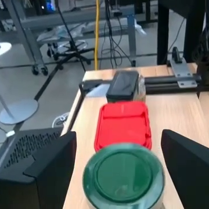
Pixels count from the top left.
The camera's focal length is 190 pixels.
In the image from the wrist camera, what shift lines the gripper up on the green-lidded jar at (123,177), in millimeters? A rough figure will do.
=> Right: 1 millimetre, then down: 17 millimetres
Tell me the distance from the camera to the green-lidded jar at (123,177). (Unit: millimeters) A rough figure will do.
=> ~103 millimetres
